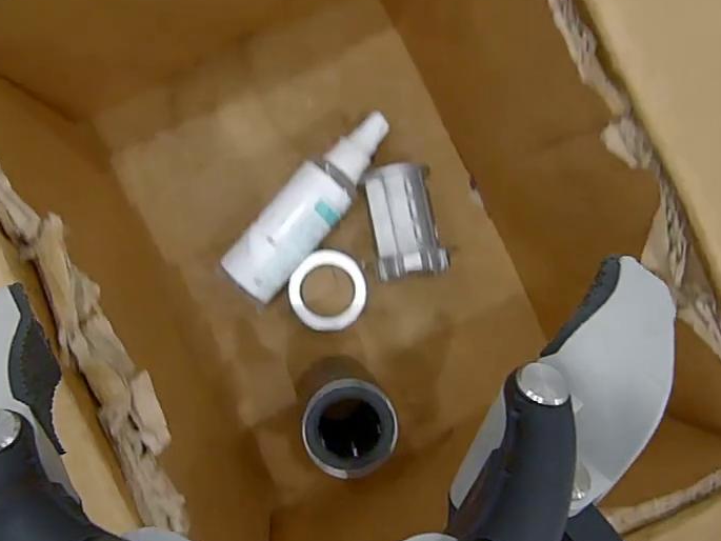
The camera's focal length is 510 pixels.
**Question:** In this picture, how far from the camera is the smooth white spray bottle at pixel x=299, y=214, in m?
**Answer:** It's 0.303 m away.

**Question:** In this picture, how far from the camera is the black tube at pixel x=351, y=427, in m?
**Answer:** It's 0.290 m away.

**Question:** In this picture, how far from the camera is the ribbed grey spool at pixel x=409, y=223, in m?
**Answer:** It's 0.297 m away.

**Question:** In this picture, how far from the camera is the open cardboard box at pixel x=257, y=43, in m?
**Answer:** It's 0.334 m away.

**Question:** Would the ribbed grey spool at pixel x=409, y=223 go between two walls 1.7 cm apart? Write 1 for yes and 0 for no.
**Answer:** 0

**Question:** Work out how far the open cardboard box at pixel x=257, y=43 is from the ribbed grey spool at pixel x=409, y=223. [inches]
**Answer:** Just about 6.2 in.

